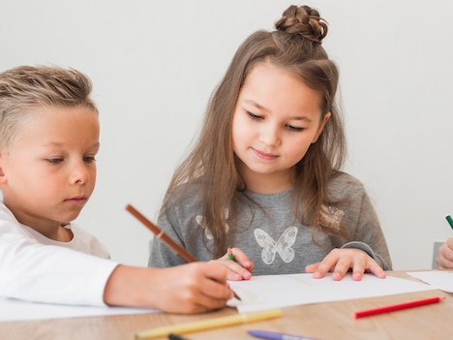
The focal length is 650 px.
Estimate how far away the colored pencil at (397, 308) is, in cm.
76.1
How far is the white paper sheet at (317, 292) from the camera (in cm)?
86.7
